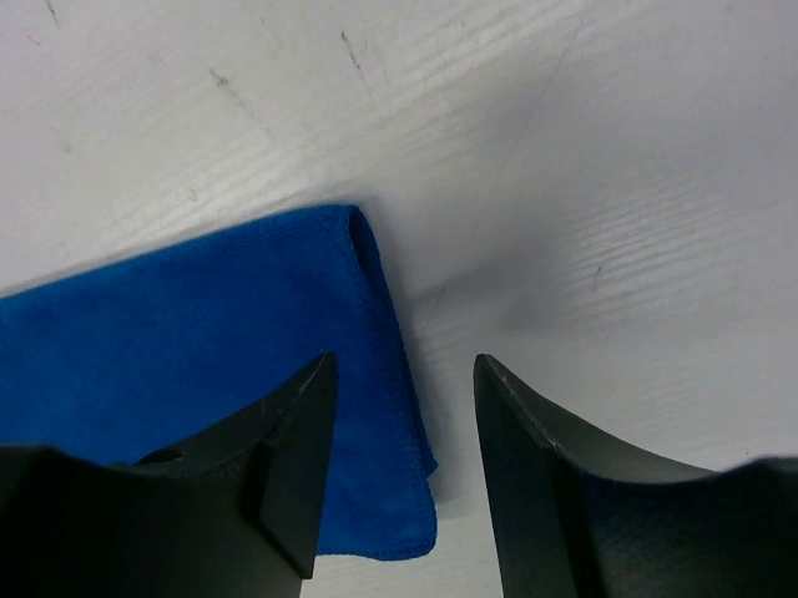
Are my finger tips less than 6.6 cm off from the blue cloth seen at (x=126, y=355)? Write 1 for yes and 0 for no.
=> 0
